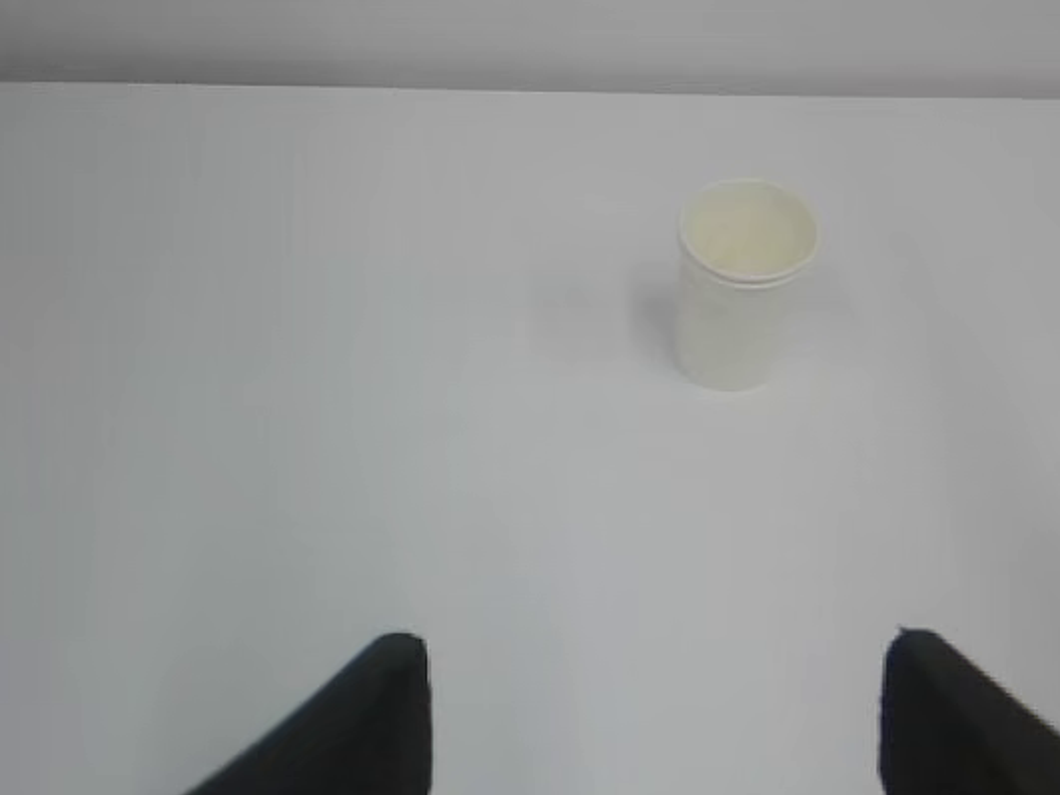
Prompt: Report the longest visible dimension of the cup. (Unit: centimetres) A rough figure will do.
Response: 10

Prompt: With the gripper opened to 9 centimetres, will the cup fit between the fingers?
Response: Yes

